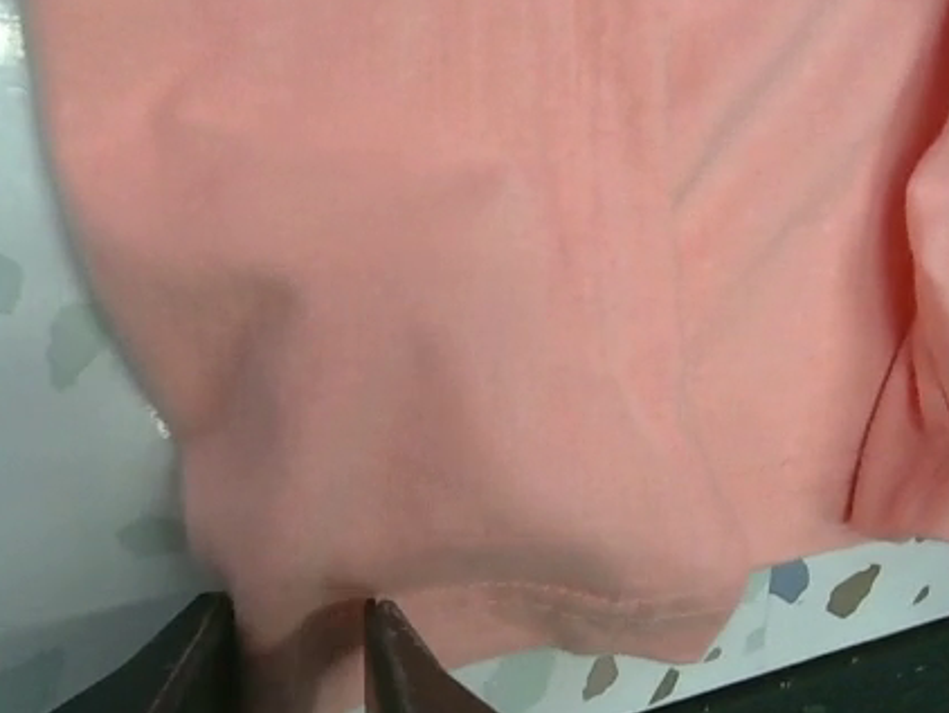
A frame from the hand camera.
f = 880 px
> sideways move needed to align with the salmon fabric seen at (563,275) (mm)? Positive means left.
-46
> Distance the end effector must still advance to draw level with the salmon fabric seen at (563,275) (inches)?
1.8
